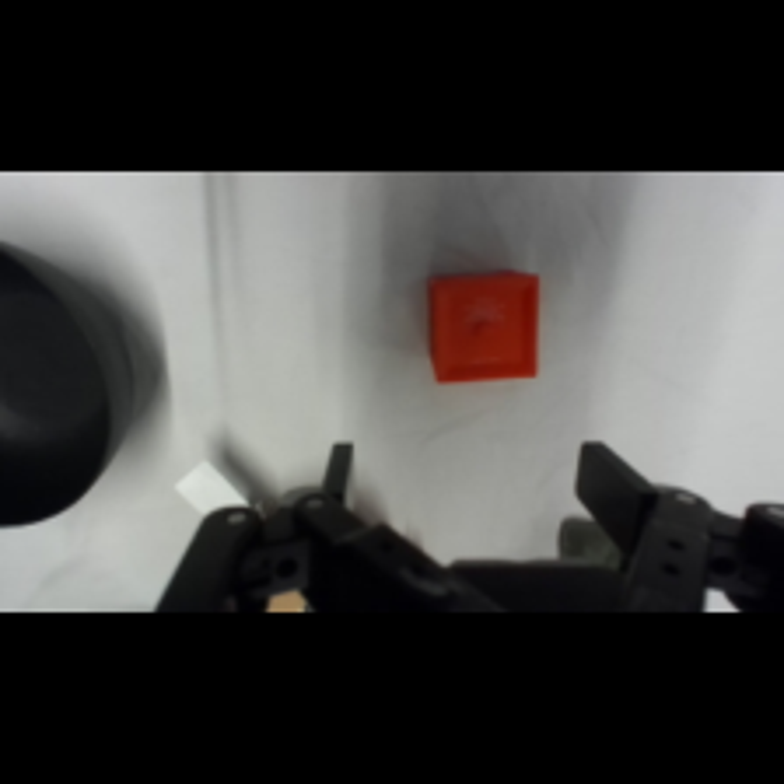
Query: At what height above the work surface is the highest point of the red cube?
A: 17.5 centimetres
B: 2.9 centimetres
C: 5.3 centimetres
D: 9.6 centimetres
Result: C: 5.3 centimetres
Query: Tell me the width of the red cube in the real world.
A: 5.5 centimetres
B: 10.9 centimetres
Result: A: 5.5 centimetres
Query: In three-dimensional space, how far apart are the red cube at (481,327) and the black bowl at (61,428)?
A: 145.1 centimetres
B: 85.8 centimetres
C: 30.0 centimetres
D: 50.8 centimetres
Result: C: 30.0 centimetres
